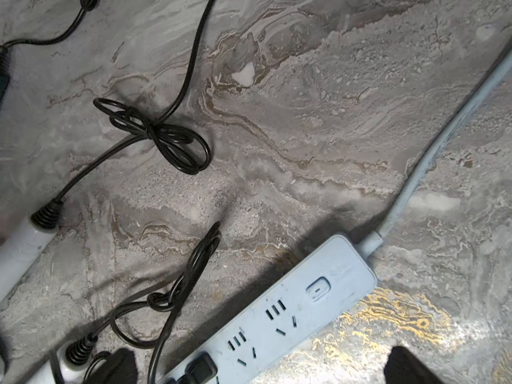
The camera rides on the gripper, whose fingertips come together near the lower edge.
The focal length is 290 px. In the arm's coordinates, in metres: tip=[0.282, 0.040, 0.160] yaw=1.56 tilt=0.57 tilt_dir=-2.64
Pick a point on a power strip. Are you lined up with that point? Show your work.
Power strip: pixel (330, 281)
Where the gripper would land: (316, 279)
Gap right in the image ≈ 0.010 m
Gap up in the image ≈ -0.002 m
Image right, in the arm's axes = (cos(yaw), sin(yaw)) = (cos(1.56), sin(1.56)) = (0.011, 1.000)
Image up, in the arm's axes = (-sin(yaw), cos(yaw)) = (-1.000, 0.011)
Move = gap right × image right + gap up × image up = 0.010 × (0.011, 1.000) + (-0.002) × (-1.000, 0.011) = (0.002, 0.010) m
Target = tip + move = (0.282, 0.040) + (0.002, 0.010) = (0.284, 0.050) m
Length of the move = √(0.002² + 0.010²) = 0.010 m
Lined up (within 0.02 m)? 0.010 < 0.02, so yes
